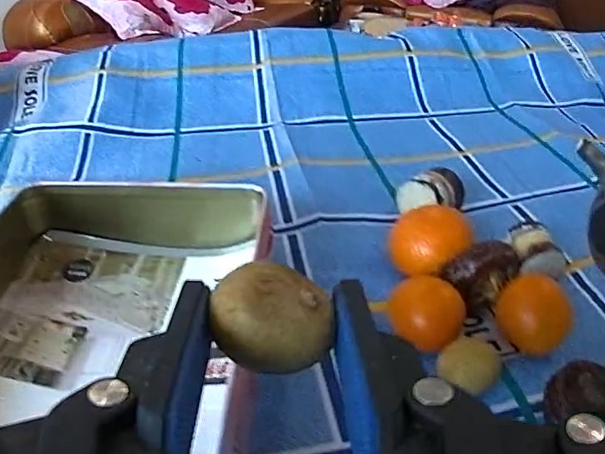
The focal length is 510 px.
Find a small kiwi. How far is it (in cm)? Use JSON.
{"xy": [468, 363], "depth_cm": 18.7}
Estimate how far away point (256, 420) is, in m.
0.190
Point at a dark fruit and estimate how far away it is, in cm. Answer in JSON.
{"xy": [583, 392], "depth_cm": 15.9}
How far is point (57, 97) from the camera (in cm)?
46.7
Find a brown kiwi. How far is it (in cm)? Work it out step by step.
Position in the image: (271, 314)
Endpoints: (209, 314), (334, 320)
Size in the image = sqrt((334 - 209)**2 + (320 - 314)**2) = 125 px
True size ~ 2.7 cm
Distance from the camera = focal length * true size / size in the image = 510 * 2.7 / 125 = 11.0 cm
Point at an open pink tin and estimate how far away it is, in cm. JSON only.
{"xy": [53, 214], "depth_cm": 29.5}
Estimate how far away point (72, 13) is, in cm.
226.8
